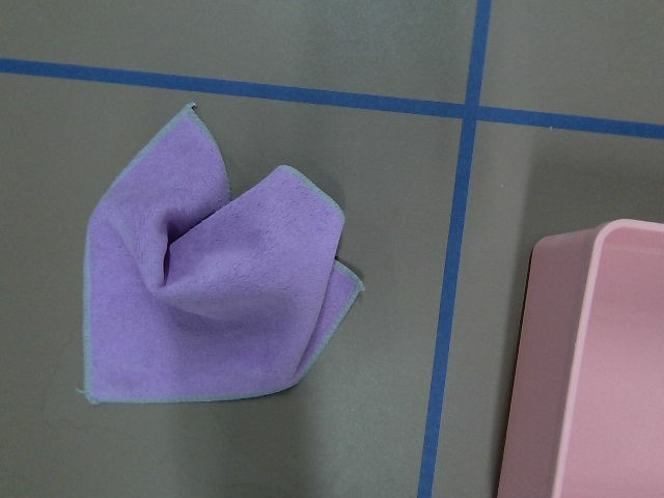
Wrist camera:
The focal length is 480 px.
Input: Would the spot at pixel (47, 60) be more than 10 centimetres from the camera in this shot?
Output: yes
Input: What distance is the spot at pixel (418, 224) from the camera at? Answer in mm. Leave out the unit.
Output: 340
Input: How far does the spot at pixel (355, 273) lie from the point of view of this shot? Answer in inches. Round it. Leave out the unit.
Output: 14
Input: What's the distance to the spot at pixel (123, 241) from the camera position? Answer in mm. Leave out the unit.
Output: 302
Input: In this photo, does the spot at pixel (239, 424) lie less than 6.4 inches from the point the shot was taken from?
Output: no
